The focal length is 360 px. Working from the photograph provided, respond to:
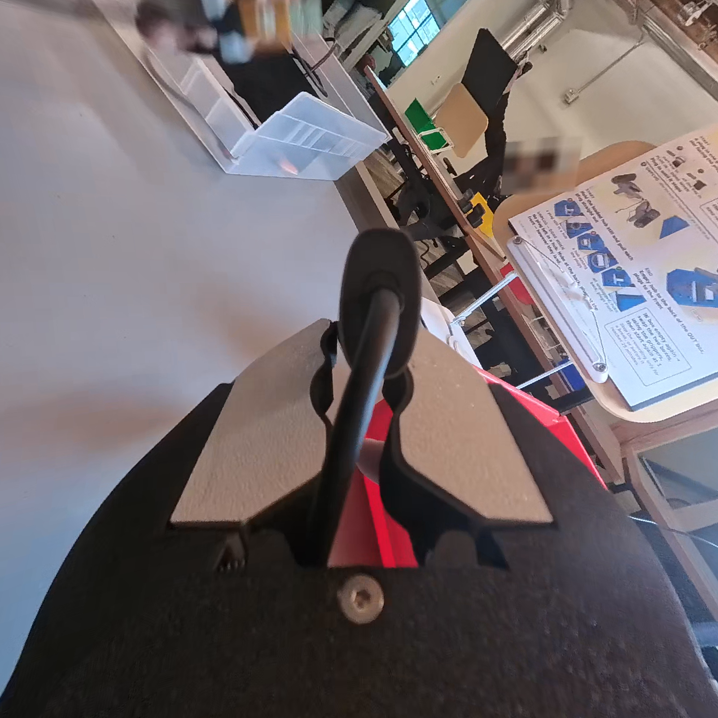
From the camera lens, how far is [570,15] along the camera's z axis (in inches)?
158.68

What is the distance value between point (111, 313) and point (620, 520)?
0.701 ft

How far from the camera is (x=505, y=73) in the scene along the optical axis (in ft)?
5.370

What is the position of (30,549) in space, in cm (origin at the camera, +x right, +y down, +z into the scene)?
(-10.8, 6.2, 12.4)

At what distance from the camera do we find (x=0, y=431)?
0.131 meters

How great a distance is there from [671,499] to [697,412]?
1786mm

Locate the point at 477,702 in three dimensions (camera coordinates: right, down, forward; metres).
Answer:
(0.014, 0.039, 0.042)

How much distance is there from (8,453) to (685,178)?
682mm

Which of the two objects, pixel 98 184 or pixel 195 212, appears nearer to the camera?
pixel 98 184

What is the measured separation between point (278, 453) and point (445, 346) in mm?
59

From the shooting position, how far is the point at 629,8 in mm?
3529

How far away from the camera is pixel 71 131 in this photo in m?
0.217

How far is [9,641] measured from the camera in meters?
0.112

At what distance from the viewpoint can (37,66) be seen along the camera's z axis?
8.73 inches

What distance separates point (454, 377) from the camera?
9.7cm

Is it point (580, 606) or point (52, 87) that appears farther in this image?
point (52, 87)

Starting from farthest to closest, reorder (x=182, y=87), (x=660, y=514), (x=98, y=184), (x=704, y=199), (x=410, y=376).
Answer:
(x=660, y=514) → (x=704, y=199) → (x=182, y=87) → (x=98, y=184) → (x=410, y=376)
